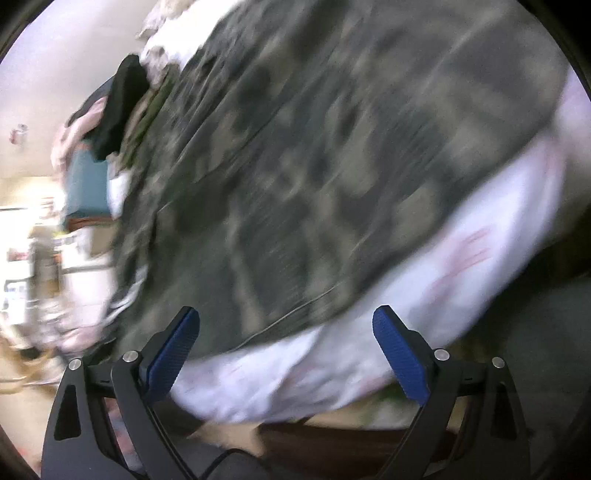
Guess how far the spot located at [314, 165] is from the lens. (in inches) The depth is 7.0 inches.
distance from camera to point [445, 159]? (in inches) Roughly 4.5 inches.
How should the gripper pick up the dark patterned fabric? Pinch a fold or the edge of the fabric between the fingers and lift it slowly so it doesn't snag.
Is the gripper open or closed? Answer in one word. Open
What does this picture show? A gripper with blue pads on its fingers faces a dark camouflage-patterned cloth lying over white fabric, with more clothes or cloth and blurry clutter in the background.
